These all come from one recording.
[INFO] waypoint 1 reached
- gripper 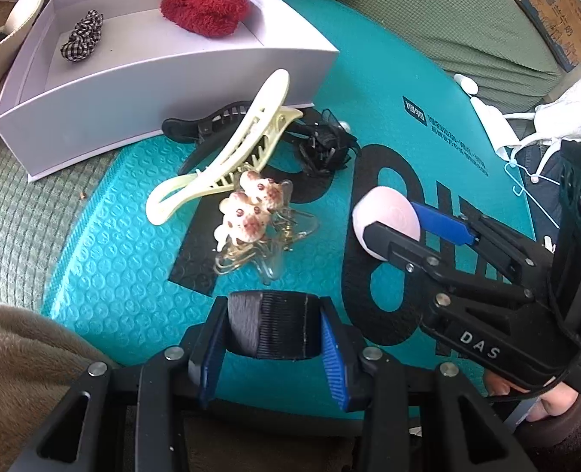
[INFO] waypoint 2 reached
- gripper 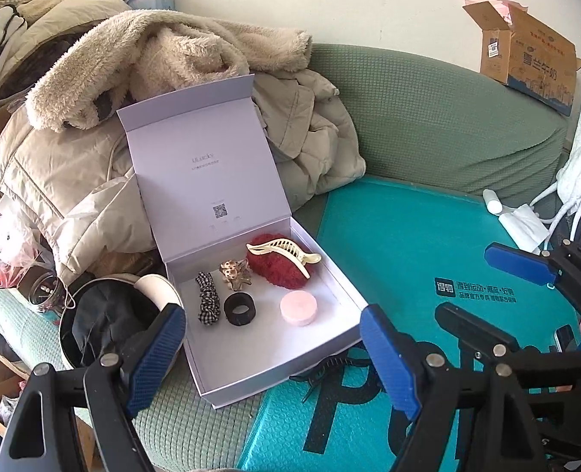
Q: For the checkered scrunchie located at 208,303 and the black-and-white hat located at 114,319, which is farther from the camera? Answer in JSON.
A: {"result": "checkered scrunchie"}
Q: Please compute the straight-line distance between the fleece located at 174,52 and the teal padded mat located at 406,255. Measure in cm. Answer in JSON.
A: {"result_cm": 58.5}
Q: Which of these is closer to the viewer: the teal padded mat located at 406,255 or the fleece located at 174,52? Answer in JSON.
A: {"result": "fleece"}
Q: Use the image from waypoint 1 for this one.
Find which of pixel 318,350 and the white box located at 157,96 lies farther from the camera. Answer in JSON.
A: {"result": "white box located at 157,96"}
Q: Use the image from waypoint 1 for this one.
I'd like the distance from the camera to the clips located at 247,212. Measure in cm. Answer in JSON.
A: {"result_cm": 12.3}
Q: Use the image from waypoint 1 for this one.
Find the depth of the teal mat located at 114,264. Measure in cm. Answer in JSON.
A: {"result_cm": 13.0}
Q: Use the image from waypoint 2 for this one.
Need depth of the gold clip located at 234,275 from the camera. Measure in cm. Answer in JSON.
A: {"result_cm": 42.4}
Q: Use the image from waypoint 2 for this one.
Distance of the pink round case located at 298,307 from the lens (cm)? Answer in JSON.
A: {"result_cm": 39.9}
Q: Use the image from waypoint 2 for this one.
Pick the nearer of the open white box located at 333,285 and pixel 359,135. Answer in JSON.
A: {"result": "open white box located at 333,285"}
